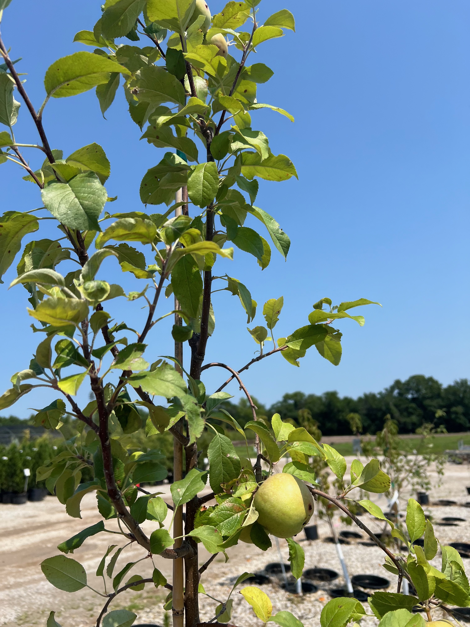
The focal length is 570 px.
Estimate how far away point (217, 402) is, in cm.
69.0
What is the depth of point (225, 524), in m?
0.55
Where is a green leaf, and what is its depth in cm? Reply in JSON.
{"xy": [79, 74], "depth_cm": 53.5}
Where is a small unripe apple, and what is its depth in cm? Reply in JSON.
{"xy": [283, 505], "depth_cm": 57.2}
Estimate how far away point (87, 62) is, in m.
0.53
